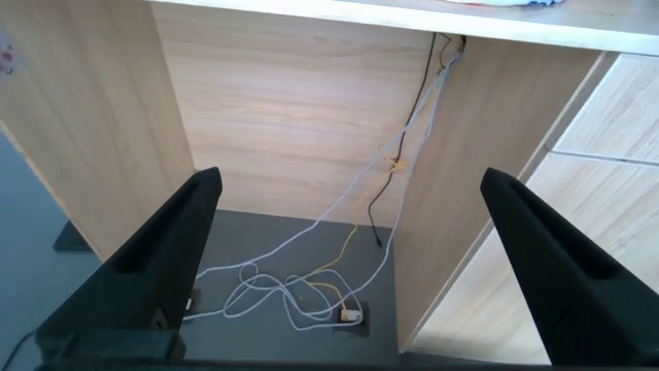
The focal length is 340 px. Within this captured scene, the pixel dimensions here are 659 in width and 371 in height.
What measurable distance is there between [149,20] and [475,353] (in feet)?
3.86

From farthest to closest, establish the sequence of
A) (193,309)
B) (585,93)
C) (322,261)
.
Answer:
1. (322,261)
2. (193,309)
3. (585,93)

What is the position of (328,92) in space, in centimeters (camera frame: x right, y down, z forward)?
(-0.4, -26.6, 90.5)

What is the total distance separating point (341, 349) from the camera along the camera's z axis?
101.3cm

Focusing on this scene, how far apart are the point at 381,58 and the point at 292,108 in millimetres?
274

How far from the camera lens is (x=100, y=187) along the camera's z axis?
2.331ft

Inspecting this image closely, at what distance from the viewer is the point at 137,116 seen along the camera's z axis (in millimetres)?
796

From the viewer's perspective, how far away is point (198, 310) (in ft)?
3.47

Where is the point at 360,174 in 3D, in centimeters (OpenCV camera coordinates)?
(9.7, -5.9, 109.9)

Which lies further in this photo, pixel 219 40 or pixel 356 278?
pixel 356 278

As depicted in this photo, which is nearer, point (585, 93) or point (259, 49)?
point (585, 93)

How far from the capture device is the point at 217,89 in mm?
924

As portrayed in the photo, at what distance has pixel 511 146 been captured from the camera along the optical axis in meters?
0.52

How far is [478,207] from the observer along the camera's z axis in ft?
1.98

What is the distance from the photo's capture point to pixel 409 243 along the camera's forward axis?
3.348ft

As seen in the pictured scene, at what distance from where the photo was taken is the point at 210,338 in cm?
101.4

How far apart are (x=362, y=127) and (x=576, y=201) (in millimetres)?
593

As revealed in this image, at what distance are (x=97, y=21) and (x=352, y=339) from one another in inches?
39.06

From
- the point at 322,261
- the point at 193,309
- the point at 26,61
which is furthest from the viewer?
the point at 322,261

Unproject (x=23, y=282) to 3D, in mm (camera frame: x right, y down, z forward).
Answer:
(-963, 279, 1076)

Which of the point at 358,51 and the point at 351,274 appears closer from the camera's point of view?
the point at 358,51

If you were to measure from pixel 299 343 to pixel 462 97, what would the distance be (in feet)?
2.62

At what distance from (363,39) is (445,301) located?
2.015ft
